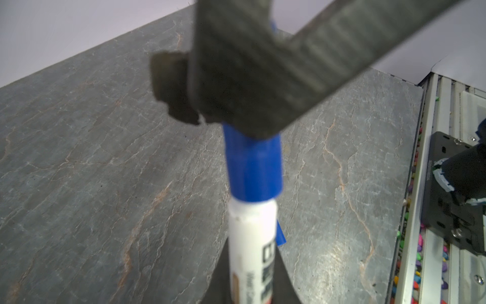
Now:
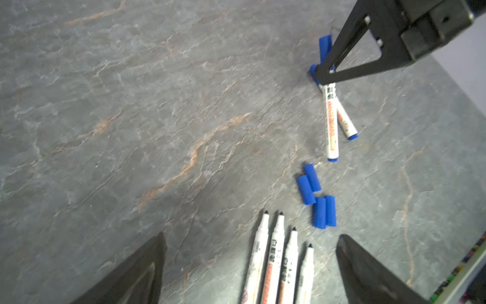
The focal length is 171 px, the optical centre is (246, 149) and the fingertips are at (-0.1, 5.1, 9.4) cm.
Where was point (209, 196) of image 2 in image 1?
[156, 294]
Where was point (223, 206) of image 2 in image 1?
[173, 294]
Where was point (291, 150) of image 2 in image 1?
[223, 192]
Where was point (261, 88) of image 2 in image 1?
[174, 152]
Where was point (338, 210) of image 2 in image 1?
[285, 222]
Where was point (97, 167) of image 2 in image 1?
out of view
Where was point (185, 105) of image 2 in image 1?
[102, 213]
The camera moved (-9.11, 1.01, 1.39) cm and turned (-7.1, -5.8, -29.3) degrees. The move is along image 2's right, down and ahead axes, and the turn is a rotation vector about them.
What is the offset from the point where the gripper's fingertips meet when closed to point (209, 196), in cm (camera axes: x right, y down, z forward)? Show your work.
In image 1: (156, 294)
Lens distortion: small
Without the rotation = (156, 294) rotated by (7.1, 5.8, 29.3) degrees = (136, 206)
Disparity in x = 136 - 209 = -73 px
Pixels from centre = 136 - 246 = -110 px
Depth = (focal length × move right - pixels from centre × move ahead) / disparity = (171 × (-9.11) - (-110) × 1.39) / (-73) = (-1557.81 - (-152.9)) / (-73) = -1404.91 / (-73) = 19.2 cm
Right of the camera ≈ -4.2 cm
Down from the camera ≈ 5.0 cm
From the fingertips = (right, down, depth) - fingertips = (-4.2, 5.0, 19.2) - (-0.1, 5.1, 9.4) = (-4.1, -0.1, 9.8) cm
Would the fingertips close on that exact spot? no
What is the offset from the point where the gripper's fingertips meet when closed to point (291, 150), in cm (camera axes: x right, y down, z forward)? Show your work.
In image 1: (223, 192)
Lens distortion: small
Without the rotation = (223, 192) rotated by (7.1, 5.8, 29.3) degrees = (228, 159)
Disparity in x = 228 - 291 = -63 px
Pixels from centre = 228 - 246 = -18 px
Depth = (focal length × move right - pixels from centre × move ahead) / disparity = (171 × (-9.11) - (-18) × 1.39) / (-63) = (-1557.81 - (-25.02)) / (-63) = -1532.79 / (-63) = 24.3 cm
Right of the camera = (x - centre x) × depth / focal length = (291 - 246) × 24.3 / 171 = 6.4 cm
Down from the camera = (y - centre y) × depth / focal length = (150 - 149) × 24.3 / 171 = 0.1 cm
From the fingertips = (right, down, depth) - fingertips = (6.4, 0.1, 24.3) - (-0.1, 5.1, 9.4) = (6.5, -5.0, 14.9) cm
Would the fingertips close on that exact spot? no
